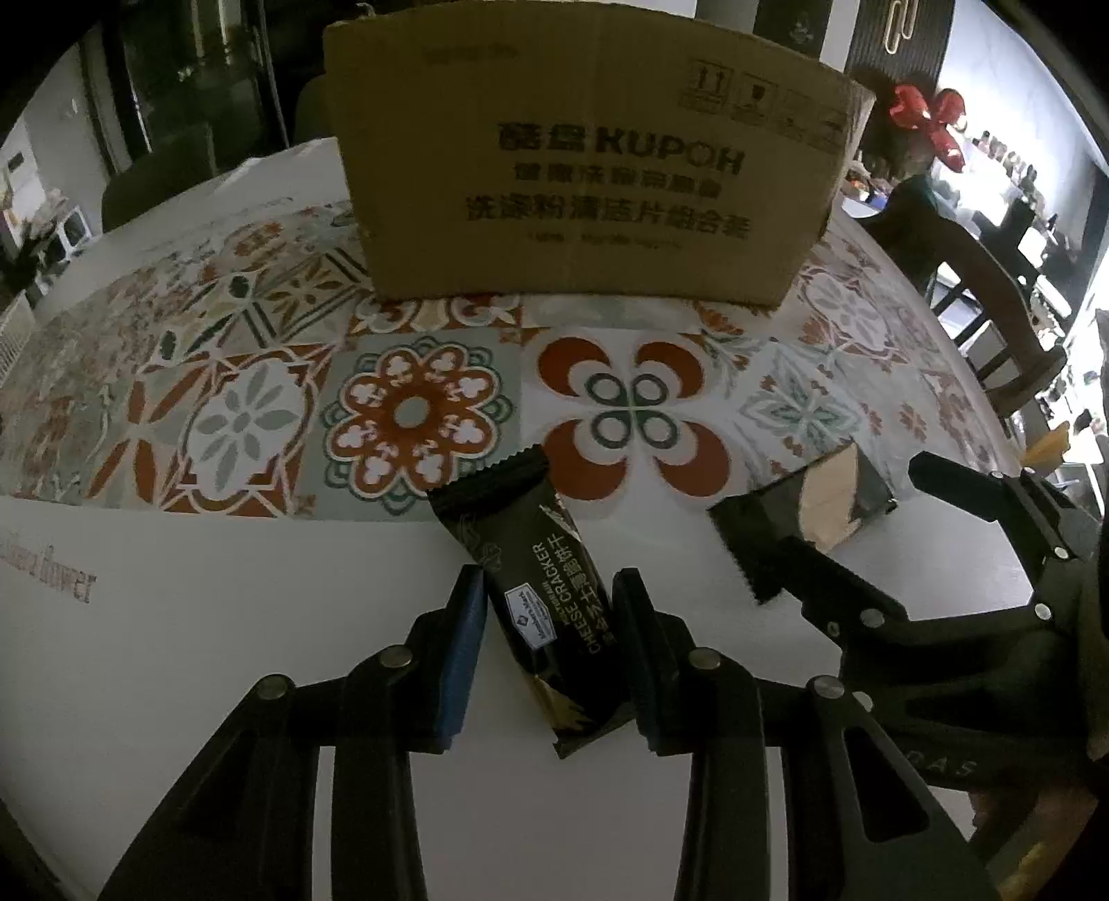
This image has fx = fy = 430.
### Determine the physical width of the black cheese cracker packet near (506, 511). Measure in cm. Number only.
3.0

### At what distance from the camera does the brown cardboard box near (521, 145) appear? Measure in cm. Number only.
13.1

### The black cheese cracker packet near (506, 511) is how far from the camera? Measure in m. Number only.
0.127

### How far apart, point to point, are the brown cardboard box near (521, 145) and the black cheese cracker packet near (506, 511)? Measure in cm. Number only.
14.0

